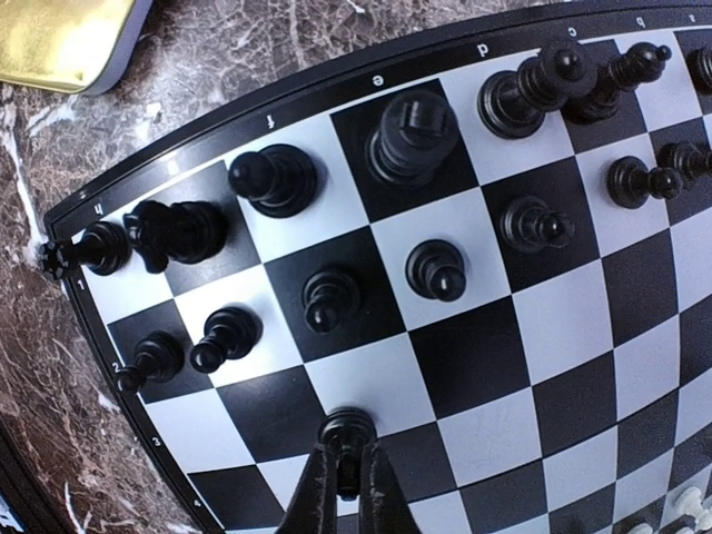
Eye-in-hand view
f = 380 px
The z-distance from the camera to the black pawn at (345, 426) is 10.5 cm.
The z-distance from the camera to the spot at pixel (310, 419) is 11.2 cm.
The z-distance from the camera to the spot at pixel (284, 47) is 10.9 cm.
The z-distance from the camera to the spot at pixel (335, 228) is 10.1 cm.
